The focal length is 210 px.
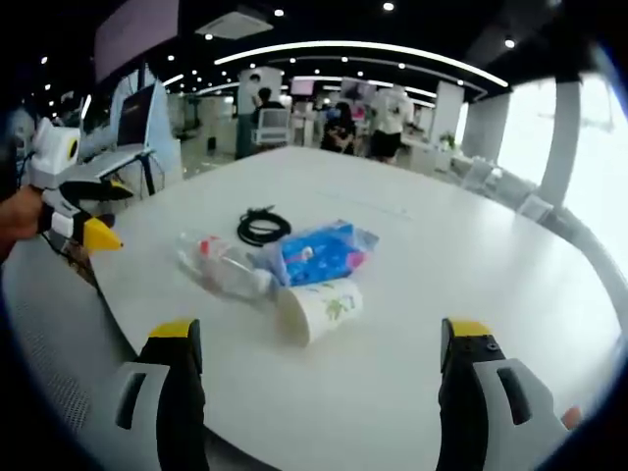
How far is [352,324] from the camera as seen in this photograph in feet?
0.805

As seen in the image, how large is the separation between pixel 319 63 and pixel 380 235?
19.025ft

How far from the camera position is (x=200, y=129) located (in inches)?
159.54

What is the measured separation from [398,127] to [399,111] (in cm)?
21.7

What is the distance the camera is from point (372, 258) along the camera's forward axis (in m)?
0.363

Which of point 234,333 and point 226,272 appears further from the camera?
point 226,272

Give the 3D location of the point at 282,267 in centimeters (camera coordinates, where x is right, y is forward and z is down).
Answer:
(-4.9, 27.6, 4.9)

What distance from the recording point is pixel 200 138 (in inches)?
161.92

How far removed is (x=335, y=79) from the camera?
4.456 meters

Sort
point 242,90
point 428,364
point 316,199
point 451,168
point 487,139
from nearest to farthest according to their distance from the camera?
point 428,364, point 316,199, point 451,168, point 242,90, point 487,139

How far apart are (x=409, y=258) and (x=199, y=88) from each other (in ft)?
20.070

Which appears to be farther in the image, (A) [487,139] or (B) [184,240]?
(A) [487,139]

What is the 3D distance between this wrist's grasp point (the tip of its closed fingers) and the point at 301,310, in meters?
0.066

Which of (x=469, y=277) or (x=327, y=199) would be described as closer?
(x=469, y=277)

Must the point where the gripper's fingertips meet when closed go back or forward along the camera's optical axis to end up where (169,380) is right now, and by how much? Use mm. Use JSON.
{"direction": "back", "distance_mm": 83}

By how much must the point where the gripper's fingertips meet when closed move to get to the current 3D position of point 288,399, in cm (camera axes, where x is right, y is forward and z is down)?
(-4.1, 2.8, 11.3)

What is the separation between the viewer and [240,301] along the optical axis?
25.6cm

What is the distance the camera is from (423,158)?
268.4 centimetres

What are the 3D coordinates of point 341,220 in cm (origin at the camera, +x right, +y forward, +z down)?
(5.2, 45.9, -2.4)

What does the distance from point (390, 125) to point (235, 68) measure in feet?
14.463

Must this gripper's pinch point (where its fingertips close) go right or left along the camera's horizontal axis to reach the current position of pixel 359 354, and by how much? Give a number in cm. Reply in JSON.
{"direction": "right", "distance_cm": 3.7}

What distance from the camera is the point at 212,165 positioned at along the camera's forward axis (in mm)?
3299

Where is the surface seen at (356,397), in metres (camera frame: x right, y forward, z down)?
(0.039, 0.161, 0.172)

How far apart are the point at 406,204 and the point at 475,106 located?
229.02 inches

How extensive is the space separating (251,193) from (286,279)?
14.16 inches

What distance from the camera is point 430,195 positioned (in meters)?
0.706

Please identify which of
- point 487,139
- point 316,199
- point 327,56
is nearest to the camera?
point 316,199
